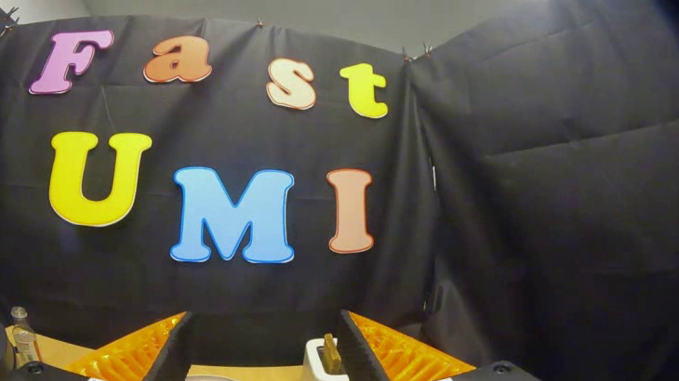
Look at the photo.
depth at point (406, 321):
95.6 cm
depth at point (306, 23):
229.9 cm
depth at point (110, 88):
70.9 cm
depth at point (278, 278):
82.6 cm
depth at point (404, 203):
104.5 cm
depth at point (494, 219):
87.0 cm
